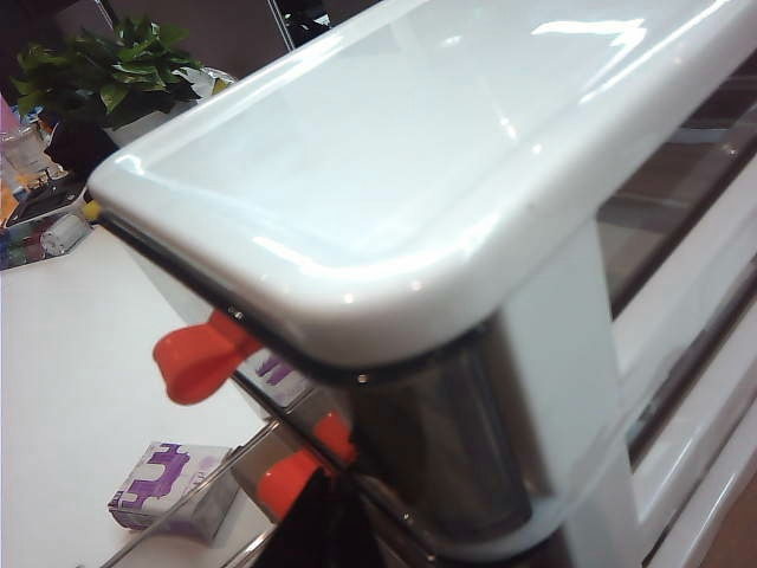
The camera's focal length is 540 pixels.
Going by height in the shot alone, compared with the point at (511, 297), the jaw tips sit lower.
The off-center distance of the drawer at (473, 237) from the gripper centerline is 1.9 cm right.
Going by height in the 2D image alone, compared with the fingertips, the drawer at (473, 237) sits higher.
